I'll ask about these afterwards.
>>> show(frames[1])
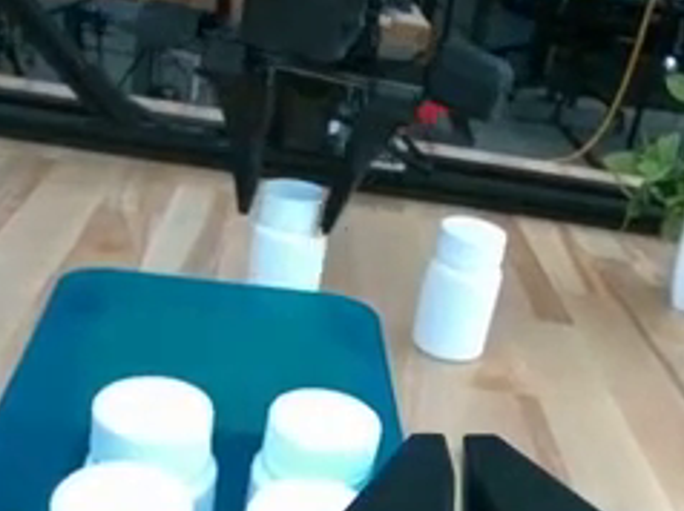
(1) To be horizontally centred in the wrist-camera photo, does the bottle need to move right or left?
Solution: Left
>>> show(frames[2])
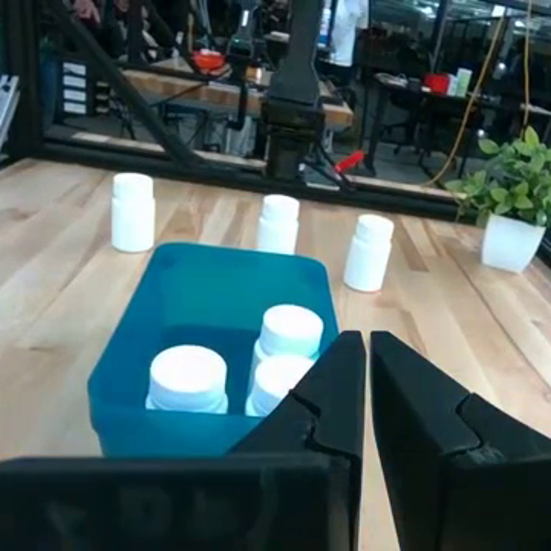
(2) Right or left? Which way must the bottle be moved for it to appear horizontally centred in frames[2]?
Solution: Left
